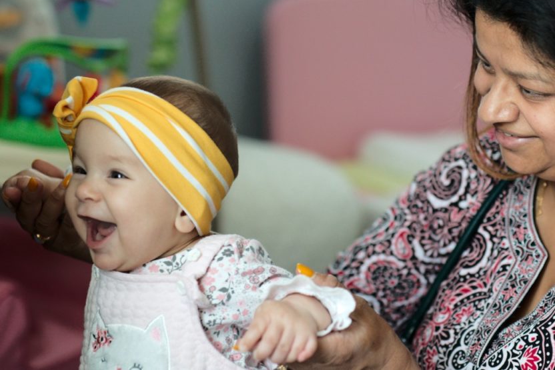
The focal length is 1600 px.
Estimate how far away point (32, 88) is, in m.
1.883
